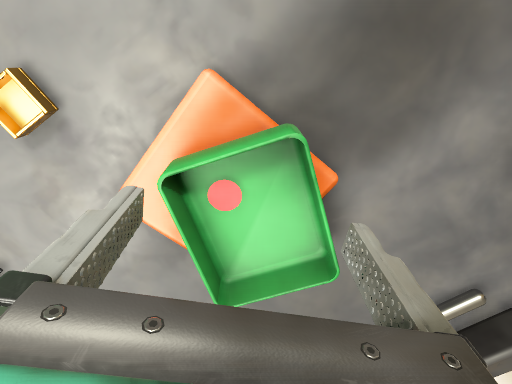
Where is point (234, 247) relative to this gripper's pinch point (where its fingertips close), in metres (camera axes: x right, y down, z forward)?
(-0.013, 0.030, 0.086)

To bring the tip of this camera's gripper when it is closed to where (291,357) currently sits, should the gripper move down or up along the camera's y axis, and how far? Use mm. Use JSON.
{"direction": "down", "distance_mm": 20}

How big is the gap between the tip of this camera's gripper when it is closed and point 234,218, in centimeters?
7.6

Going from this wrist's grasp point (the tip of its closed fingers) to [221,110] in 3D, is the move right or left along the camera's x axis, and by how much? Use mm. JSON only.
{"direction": "left", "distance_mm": 20}

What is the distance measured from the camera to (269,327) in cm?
7.2

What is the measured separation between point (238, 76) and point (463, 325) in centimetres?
33.4

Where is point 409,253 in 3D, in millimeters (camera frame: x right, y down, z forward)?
(141, 56, 276)

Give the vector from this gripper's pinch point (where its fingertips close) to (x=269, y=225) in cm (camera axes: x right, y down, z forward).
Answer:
(1.5, 1.1, 7.8)

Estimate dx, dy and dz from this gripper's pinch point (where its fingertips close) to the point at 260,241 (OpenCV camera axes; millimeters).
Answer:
(8, 25, 84)

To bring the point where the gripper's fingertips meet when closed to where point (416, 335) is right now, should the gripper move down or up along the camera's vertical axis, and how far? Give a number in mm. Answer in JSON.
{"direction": "down", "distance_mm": 21}

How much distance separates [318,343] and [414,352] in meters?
0.024

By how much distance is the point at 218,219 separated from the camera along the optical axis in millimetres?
239

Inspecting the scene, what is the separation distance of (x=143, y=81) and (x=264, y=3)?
0.097m

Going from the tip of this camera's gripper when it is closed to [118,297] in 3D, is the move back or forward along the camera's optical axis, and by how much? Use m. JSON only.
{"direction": "back", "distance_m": 0.093}

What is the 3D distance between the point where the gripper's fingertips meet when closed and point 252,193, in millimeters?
68

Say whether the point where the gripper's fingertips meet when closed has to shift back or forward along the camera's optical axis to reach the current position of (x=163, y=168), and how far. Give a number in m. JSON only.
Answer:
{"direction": "forward", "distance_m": 0.061}

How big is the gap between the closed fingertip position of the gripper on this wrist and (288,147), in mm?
77

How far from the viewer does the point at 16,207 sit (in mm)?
248

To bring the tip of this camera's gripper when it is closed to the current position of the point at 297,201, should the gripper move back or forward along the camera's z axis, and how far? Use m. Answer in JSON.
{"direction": "forward", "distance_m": 0.070}

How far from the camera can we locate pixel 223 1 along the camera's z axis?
0.194 m
